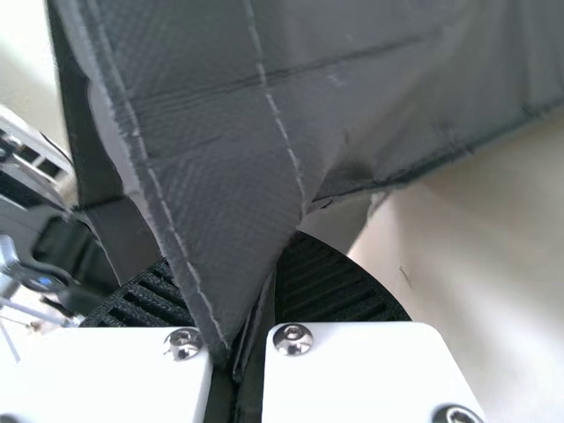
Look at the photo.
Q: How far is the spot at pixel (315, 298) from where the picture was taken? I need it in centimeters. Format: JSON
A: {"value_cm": 8.6}
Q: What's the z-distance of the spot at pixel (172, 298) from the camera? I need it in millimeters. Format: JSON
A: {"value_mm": 86}
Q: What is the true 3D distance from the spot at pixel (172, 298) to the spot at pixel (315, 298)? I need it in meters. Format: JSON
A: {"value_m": 0.035}
